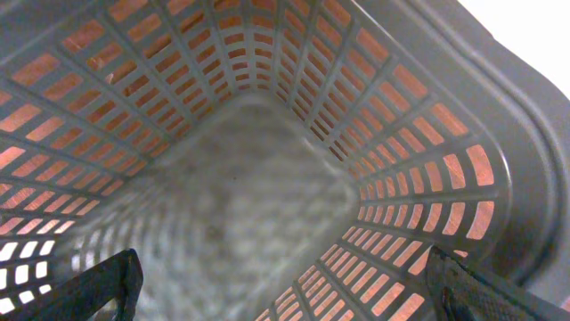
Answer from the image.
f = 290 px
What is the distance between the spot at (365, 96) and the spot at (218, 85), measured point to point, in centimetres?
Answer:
About 18.2 cm
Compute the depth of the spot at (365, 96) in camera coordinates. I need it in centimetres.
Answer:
About 23.5 cm
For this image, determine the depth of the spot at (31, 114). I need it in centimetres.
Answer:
About 20.0 cm
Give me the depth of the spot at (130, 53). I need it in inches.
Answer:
About 8.5 in
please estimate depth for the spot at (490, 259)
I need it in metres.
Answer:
About 0.162 m
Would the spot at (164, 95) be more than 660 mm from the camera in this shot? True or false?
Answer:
False
